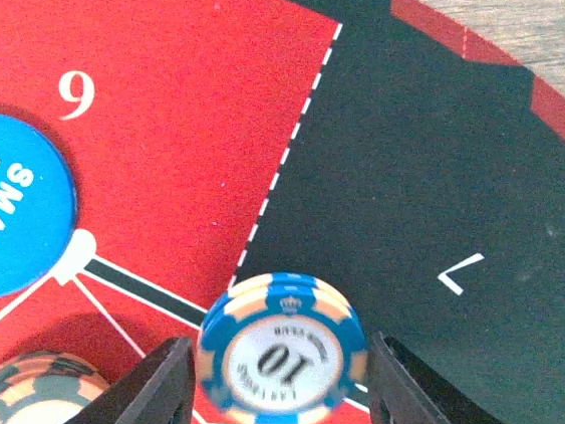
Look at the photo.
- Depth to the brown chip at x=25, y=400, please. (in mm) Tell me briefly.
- From the viewpoint of this photo, the brown chip at x=25, y=400 is 92 mm away.
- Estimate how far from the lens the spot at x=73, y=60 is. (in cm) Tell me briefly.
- The range from the camera to the spot at x=73, y=60 is 10.6 cm.
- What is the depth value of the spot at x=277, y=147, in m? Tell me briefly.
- The spot at x=277, y=147 appears at a camera distance of 0.110 m.
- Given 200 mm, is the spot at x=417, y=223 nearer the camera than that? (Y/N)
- Y.
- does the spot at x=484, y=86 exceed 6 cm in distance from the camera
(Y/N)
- Y.
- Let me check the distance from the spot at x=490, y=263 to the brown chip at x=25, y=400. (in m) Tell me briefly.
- The distance of the spot at x=490, y=263 from the brown chip at x=25, y=400 is about 0.128 m.
